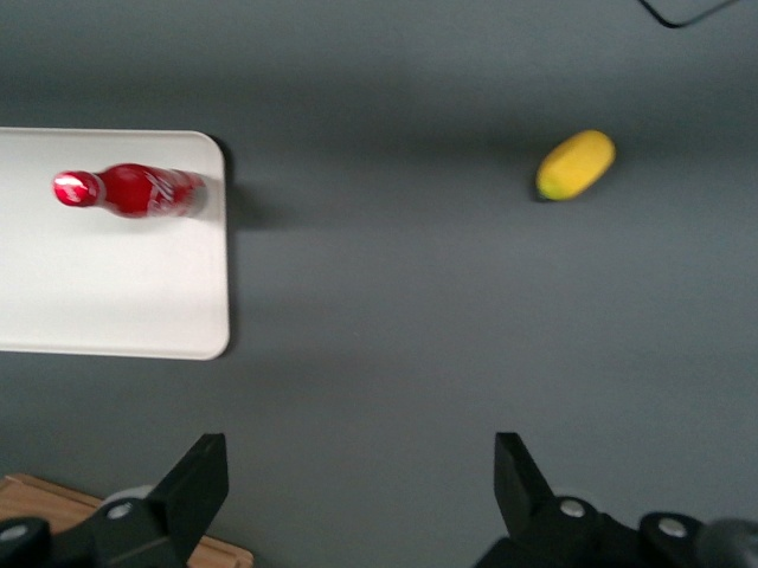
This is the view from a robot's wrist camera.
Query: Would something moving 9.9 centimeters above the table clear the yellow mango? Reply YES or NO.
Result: YES
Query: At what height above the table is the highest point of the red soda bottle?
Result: 18.0 centimeters
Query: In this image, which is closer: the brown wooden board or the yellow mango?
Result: the yellow mango
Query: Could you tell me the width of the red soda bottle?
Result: 4.8 centimeters
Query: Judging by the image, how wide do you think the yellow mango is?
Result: 5.2 centimeters
